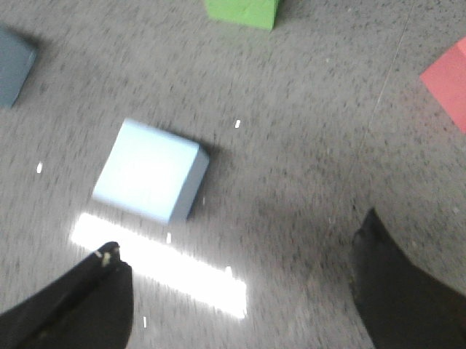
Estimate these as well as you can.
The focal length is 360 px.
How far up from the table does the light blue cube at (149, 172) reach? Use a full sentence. As it sits, the light blue cube at (149, 172) is 61 millimetres tall.
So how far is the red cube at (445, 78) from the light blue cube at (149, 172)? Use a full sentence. The red cube at (445, 78) and the light blue cube at (149, 172) are 238 millimetres apart.
